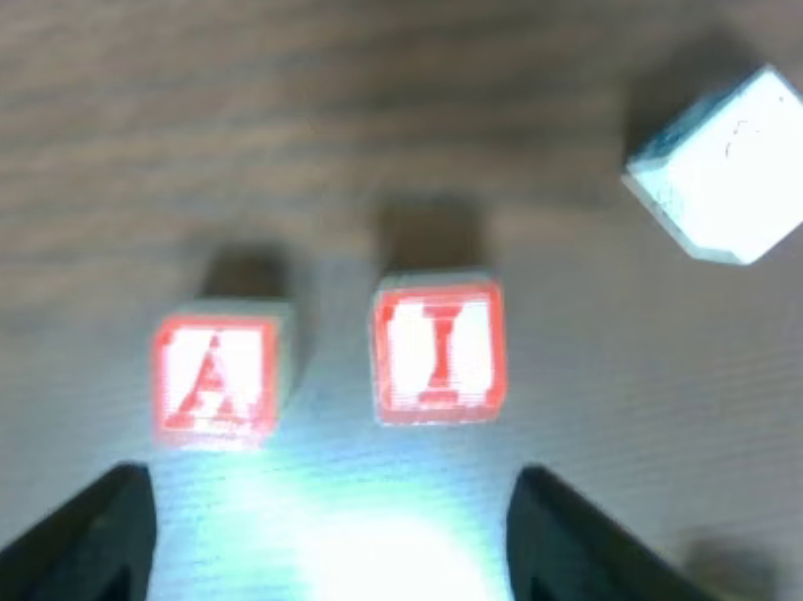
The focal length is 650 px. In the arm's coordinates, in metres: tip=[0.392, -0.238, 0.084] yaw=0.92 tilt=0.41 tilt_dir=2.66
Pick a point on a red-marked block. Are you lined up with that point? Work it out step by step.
Red-marked block: at (442, 384)
Going straight down, the gripper lands at: (345, 367)
Offset right in the picture: about 0.024 m
Offset up in the picture: about 0.003 m
Picture right, in the arm's axes = (cos(yaw), sin(yaw)) = (cos(0.92), sin(0.92)) = (0.606, 0.796)
Picture up, in the arm's axes = (-sin(yaw), cos(yaw)) = (-0.796, 0.606)
Move = offset right * picture right + offset up * picture up = 0.024 * (0.606, 0.796) + 0.003 * (-0.796, 0.606) = (0.012, 0.021) m
New position = tip + move = (0.392, -0.238) + (0.012, 0.021) = (0.404, -0.217) m
Length of the move = sqrt(0.012^2 + 0.021^2) = 0.024 m
Lined up (within 0.02 m)? 0.024 >= 0.02, so no
